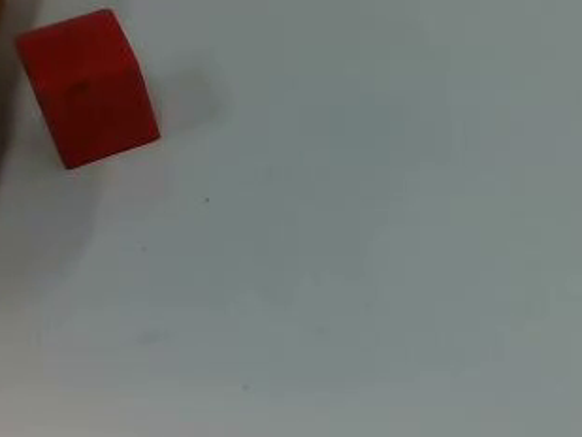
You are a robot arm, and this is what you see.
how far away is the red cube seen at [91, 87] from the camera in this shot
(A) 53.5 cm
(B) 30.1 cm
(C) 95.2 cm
(A) 53.5 cm
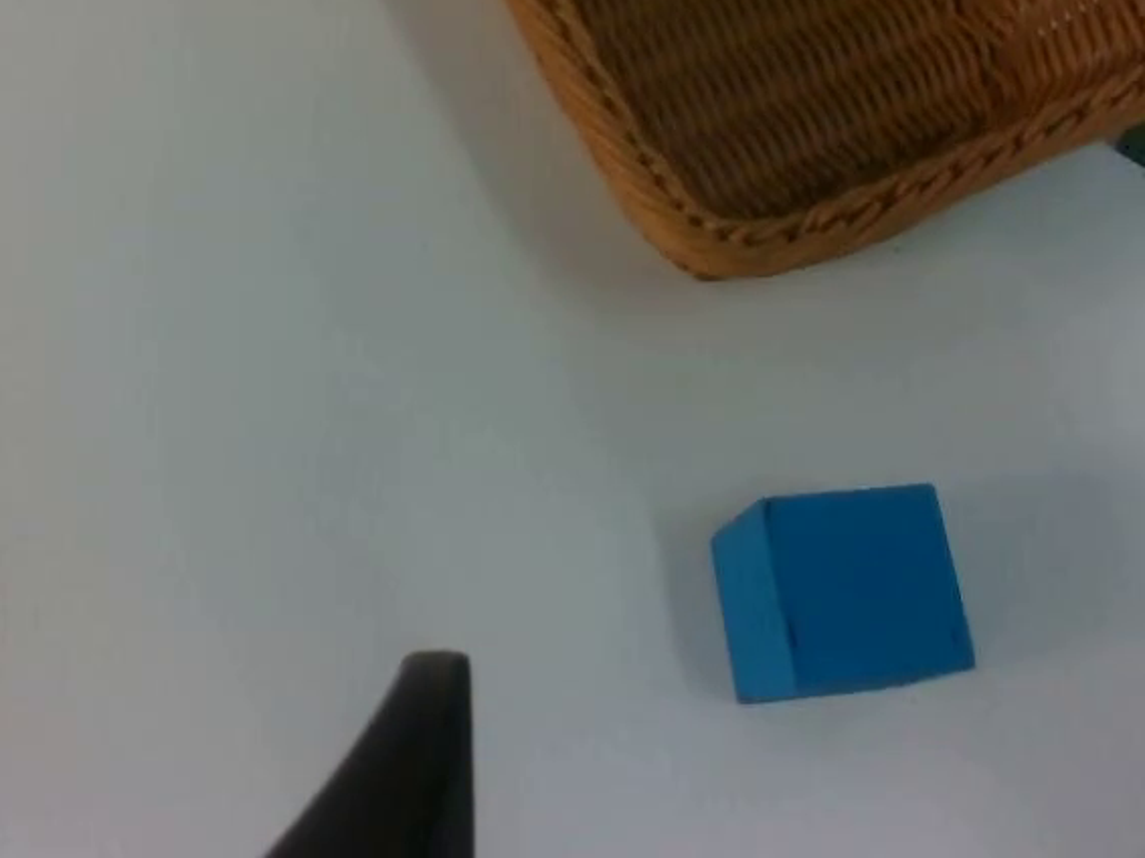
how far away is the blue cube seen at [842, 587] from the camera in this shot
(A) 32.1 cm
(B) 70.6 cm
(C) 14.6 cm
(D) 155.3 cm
(A) 32.1 cm
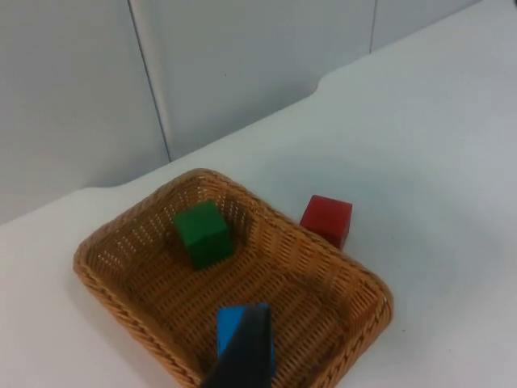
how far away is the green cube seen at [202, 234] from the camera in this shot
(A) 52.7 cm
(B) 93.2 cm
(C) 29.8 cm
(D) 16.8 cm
(A) 52.7 cm
